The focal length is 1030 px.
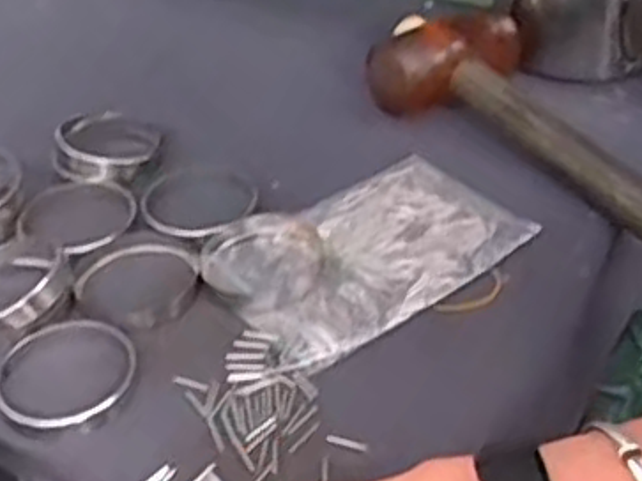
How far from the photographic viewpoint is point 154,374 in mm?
539

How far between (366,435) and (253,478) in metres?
0.059

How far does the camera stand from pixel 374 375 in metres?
0.534

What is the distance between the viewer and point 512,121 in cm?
65.9

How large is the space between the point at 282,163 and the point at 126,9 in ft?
0.693

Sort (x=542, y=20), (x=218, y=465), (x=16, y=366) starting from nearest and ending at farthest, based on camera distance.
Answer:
(x=218, y=465) < (x=16, y=366) < (x=542, y=20)

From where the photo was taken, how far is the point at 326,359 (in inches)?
21.17

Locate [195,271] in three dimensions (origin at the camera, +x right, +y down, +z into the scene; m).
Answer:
(-0.072, 0.018, 0.595)

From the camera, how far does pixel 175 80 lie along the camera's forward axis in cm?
98.3

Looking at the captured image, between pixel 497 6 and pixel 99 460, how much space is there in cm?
43.5

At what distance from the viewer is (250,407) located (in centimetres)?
51.8

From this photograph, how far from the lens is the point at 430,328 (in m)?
0.561

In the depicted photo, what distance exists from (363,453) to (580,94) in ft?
1.156

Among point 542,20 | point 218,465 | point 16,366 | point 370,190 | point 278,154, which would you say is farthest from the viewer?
point 278,154

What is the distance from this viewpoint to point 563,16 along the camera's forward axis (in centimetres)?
72.0

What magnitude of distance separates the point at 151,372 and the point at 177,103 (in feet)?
1.649

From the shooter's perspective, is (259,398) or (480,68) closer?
(259,398)

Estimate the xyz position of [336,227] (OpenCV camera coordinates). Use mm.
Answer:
(10, -8, 616)

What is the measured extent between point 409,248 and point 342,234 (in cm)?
4.2

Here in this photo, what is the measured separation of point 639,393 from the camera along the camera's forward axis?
744mm

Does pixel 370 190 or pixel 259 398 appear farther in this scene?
pixel 370 190

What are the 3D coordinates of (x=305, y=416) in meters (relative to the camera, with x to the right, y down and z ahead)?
(-0.008, 0.087, 0.510)
